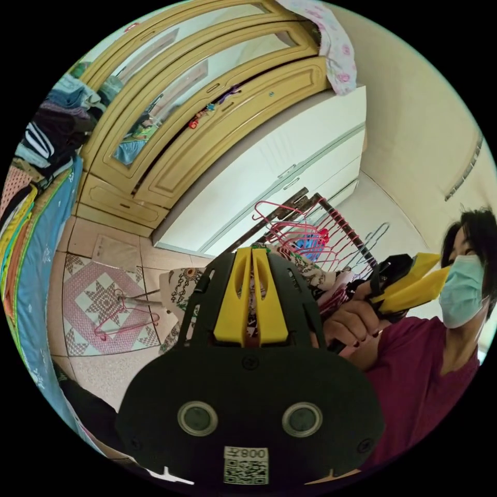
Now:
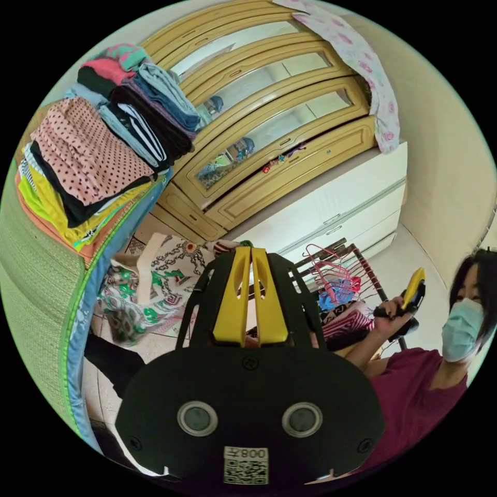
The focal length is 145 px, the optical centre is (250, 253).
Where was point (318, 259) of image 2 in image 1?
[276, 220]
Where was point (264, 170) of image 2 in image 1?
[191, 126]
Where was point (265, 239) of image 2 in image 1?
[213, 208]
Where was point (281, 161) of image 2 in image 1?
[211, 110]
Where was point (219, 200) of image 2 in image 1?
[146, 176]
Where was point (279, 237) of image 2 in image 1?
[228, 202]
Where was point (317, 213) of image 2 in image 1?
[268, 166]
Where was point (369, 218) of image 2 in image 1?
[329, 166]
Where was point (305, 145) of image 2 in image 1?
[240, 88]
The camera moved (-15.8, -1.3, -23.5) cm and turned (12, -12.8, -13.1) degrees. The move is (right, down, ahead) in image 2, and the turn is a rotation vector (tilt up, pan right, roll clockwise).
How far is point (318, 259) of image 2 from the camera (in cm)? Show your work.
Match in image 1: (276, 220)
Lens distortion: small
Without the rotation = (276, 220) rotated by (-12, 12.8, 13.1) degrees = (314, 260)
Shift in x = 314 - 318 = -4 px, too small to triangulate
Depth by eye ≈ 107.0 cm
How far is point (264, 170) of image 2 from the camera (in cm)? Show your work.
Match in image 1: (191, 126)
Lens distortion: too large to triangulate
Depth by eye ≈ 122.0 cm
